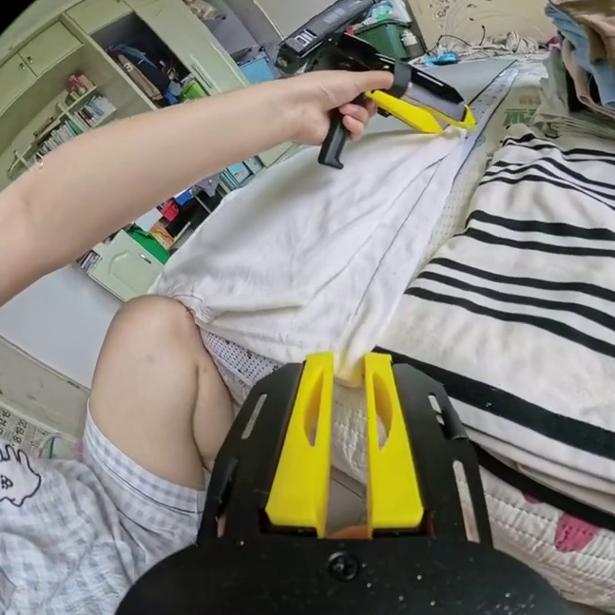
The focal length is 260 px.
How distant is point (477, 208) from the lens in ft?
0.763

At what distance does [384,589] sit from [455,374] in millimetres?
145

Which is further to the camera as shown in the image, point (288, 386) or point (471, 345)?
point (471, 345)

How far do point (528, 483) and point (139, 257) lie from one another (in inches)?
111.28

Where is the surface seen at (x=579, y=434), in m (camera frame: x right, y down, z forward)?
(0.148, 0.063, 0.083)

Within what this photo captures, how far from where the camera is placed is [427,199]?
0.299 m

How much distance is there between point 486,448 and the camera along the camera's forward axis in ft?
0.387

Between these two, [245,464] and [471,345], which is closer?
[245,464]

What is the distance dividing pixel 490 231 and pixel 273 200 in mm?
323

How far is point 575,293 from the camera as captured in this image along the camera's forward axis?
0.424 feet

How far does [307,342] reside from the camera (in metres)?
0.245

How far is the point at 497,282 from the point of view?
18.1 centimetres

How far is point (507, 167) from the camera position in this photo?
0.238m

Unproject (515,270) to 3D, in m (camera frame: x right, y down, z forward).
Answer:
(0.168, -0.038, 0.177)

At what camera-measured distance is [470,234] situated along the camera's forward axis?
22.3cm

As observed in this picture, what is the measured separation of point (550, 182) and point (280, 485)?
33.6 cm

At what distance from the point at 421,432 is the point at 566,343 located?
5.48 inches

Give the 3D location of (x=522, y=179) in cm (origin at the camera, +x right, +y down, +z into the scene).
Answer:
(21.9, -15.1, 21.2)

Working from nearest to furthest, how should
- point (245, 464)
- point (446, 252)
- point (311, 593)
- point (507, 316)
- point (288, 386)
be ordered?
point (311, 593)
point (245, 464)
point (288, 386)
point (507, 316)
point (446, 252)

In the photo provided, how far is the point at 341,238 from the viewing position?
31.5 centimetres

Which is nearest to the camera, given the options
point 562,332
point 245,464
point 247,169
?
point 245,464

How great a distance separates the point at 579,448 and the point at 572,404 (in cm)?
2.7
